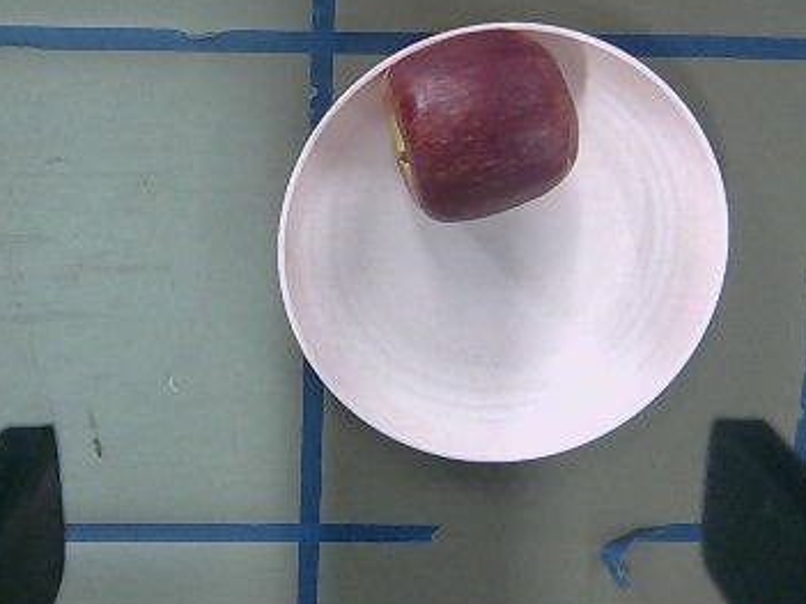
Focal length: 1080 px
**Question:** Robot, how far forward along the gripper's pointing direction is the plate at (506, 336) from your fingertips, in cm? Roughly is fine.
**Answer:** Estimated 33 centimetres.

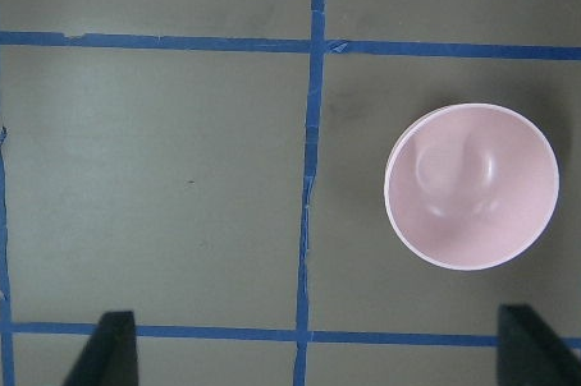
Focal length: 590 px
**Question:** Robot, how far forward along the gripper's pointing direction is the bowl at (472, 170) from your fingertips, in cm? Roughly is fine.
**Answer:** Estimated 30 centimetres.

